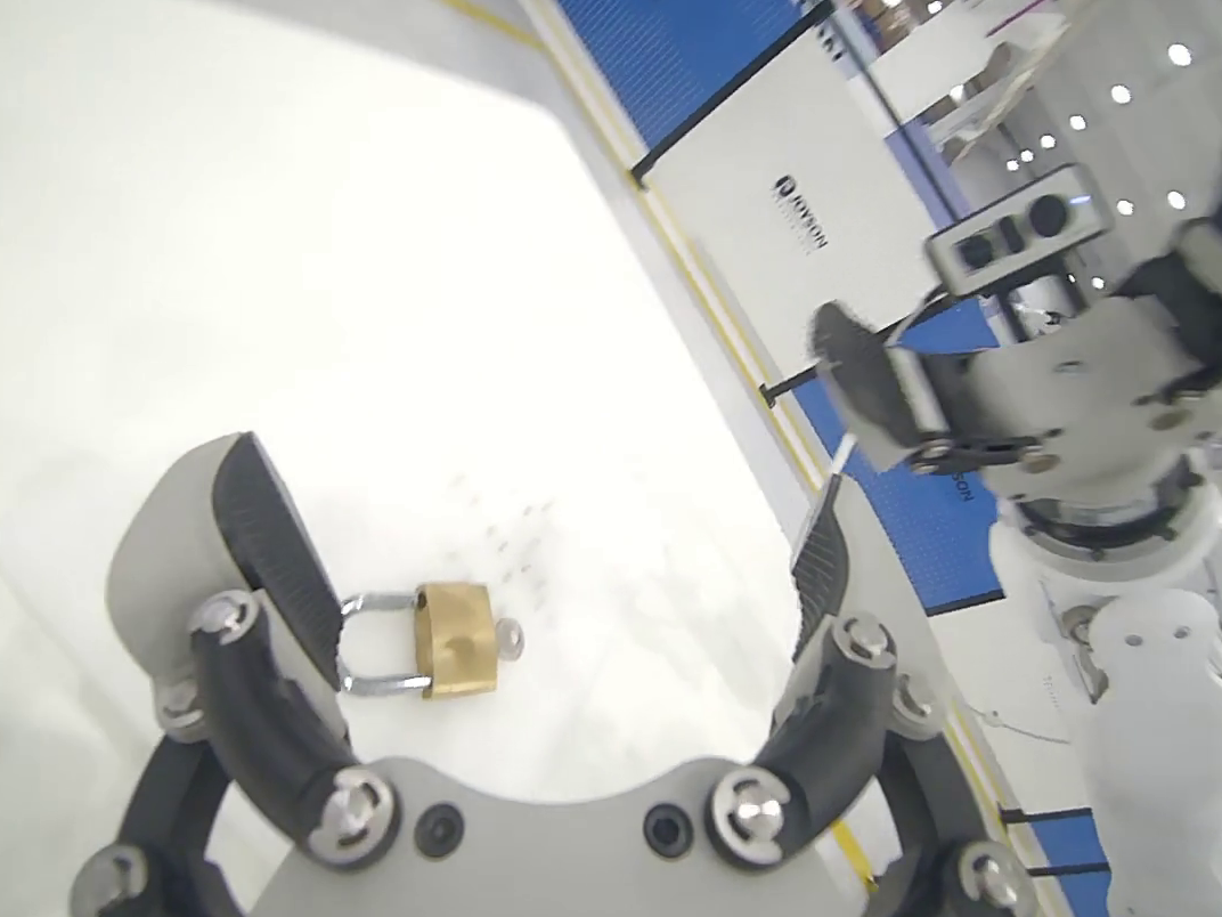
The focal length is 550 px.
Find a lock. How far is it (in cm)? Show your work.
Pixel: (455, 638)
Opposite edges: (428, 583), (433, 698)
Size in the image = √((433 - 428)² + (698 - 583)²) = 115 px
True size ≈ 4.4 cm
Distance = focal length × true size / size in the image = 550 × 4.4 / 115 = 21.0 cm
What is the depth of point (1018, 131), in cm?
376.9
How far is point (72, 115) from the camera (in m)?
0.191
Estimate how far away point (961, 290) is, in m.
0.237
